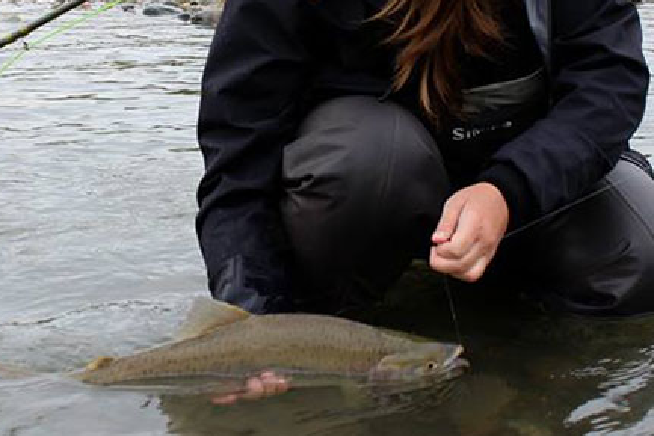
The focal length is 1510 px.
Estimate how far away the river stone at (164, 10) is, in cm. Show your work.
Edges: (142, 9), (182, 9)
Actual size ~ 18.3 cm
Apparent size = 182 - 142 = 40 px
Depth = focal length * actual size / apparent size = 1510 * 18.3 / 40 = 690.8 cm
